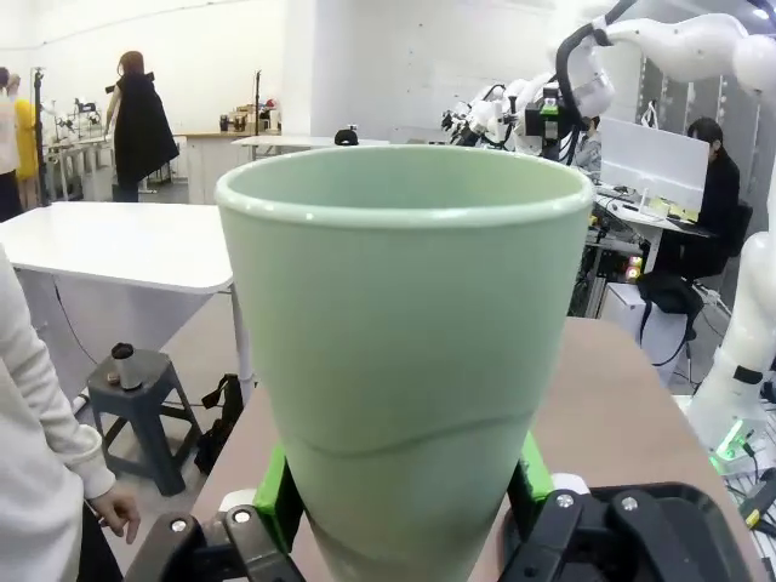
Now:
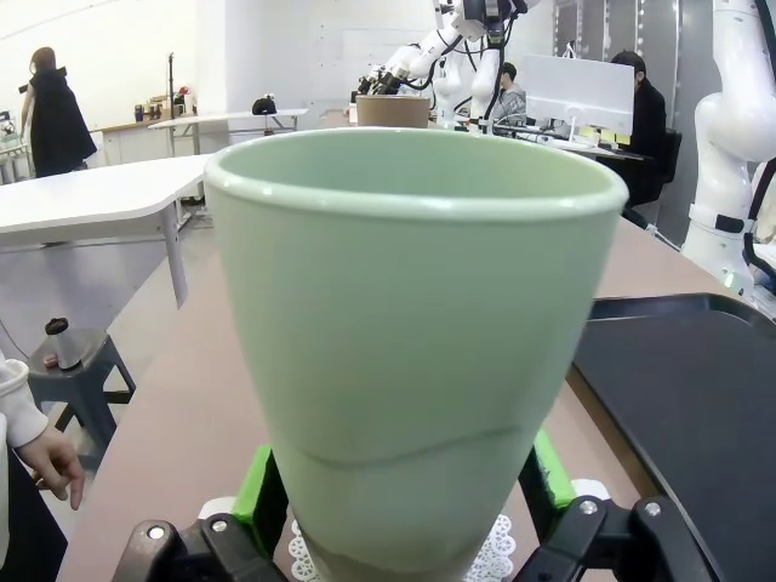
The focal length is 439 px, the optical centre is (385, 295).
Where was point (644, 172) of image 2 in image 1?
[708, 249]
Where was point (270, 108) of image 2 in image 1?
[352, 139]
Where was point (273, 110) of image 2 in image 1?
[354, 142]
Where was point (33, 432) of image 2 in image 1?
[103, 488]
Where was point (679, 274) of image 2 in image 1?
[665, 446]
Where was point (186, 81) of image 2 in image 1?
[273, 94]
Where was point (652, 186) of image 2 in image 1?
[715, 264]
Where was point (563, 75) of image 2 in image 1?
[639, 144]
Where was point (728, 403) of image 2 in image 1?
out of view
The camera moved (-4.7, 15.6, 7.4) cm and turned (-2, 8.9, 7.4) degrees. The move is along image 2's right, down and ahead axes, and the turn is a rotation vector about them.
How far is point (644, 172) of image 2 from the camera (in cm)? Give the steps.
In image 1: (708, 249)
Lens distortion: too large to triangulate
Depth by eye: about 230.4 cm
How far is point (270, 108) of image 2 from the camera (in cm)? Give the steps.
In image 1: (352, 139)
Lens distortion: too large to triangulate
Depth by eye: about 268.1 cm
